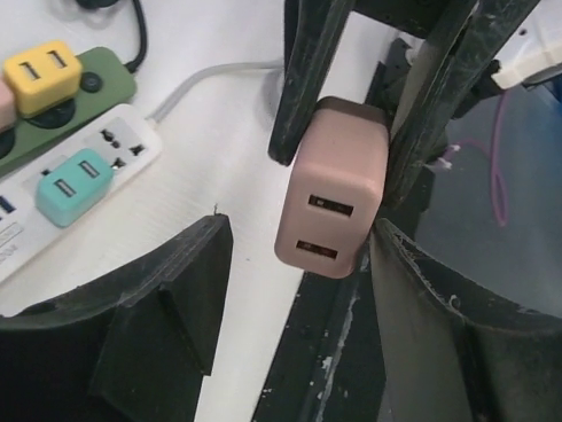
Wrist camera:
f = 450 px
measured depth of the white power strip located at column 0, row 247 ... 0.278 m
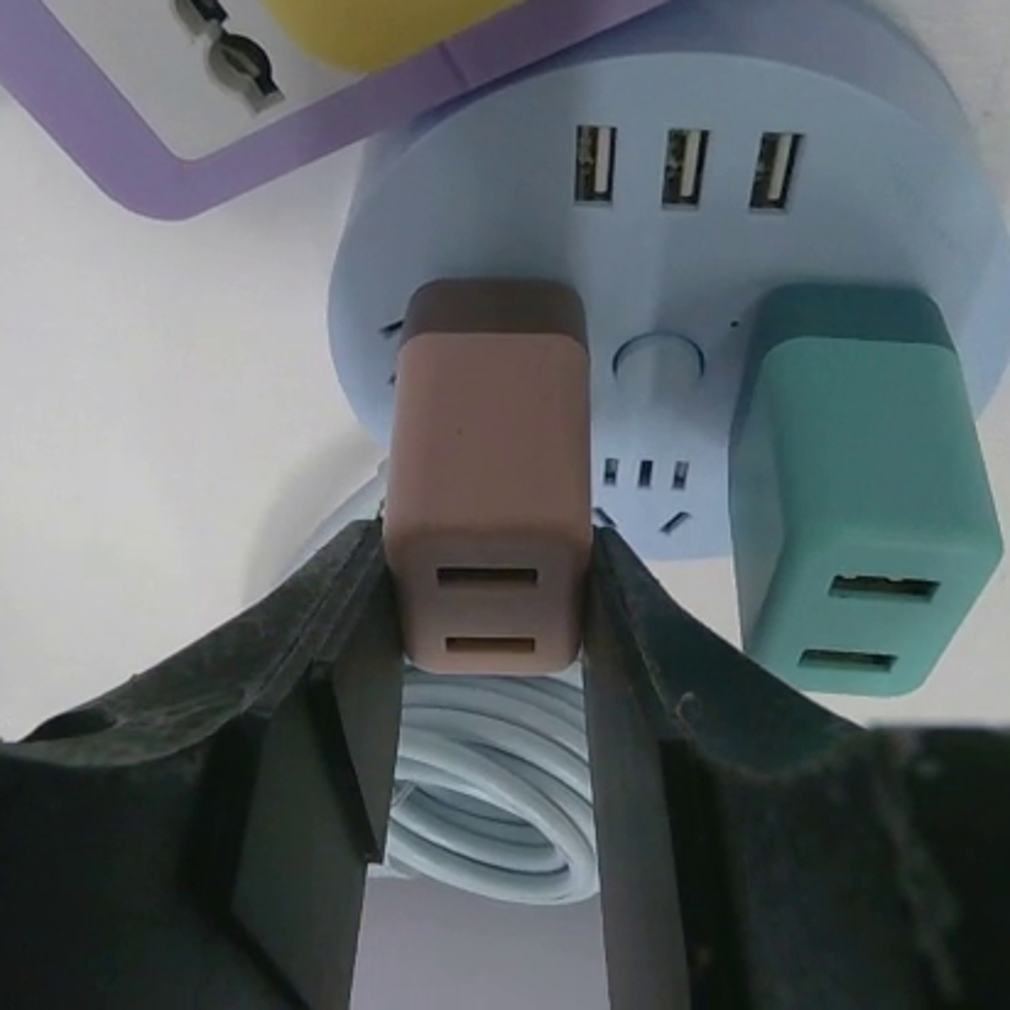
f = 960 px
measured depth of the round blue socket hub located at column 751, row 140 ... 0.127 m
